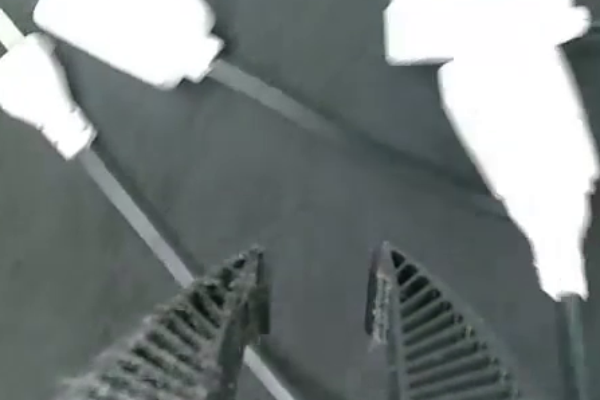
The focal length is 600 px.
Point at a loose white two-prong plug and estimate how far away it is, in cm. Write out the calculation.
Pixel: (31, 89)
Opposite edges: (11, 115), (54, 57)
Apparent size = √((54 − 11)² + (115 − 57)²) = 72 px
Actual size ≈ 2.5 cm
Depth = focal length × actual size ÷ apparent size = 600 × 2.5 ÷ 72 = 20.8 cm
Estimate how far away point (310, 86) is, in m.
0.210
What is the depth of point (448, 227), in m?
0.206
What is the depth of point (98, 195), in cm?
21.4
